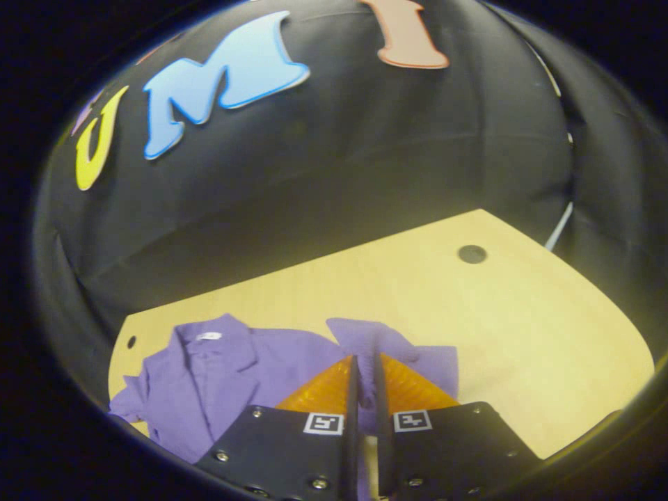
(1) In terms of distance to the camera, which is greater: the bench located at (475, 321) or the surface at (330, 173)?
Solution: surface at (330, 173)
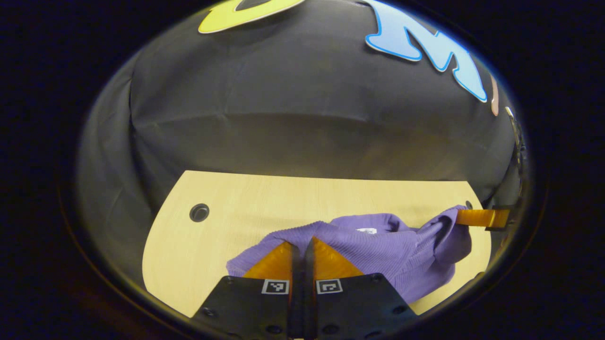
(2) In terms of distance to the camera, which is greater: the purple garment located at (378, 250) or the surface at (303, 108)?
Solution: surface at (303, 108)
